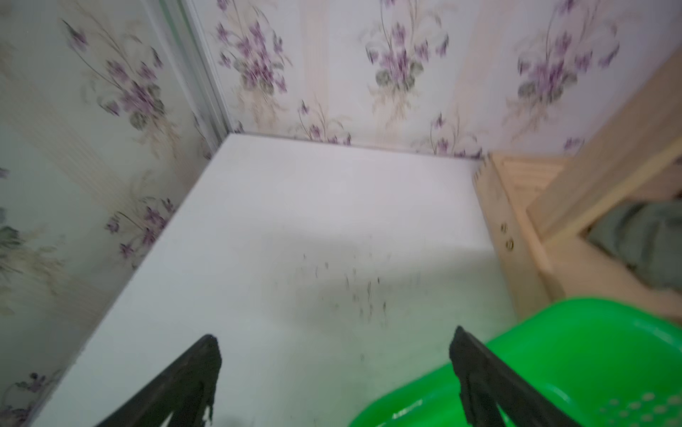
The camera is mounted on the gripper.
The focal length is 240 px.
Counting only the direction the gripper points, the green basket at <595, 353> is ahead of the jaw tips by 52 mm.
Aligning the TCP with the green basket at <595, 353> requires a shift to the right.
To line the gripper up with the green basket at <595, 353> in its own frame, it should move 194 mm to the right and 82 mm down.
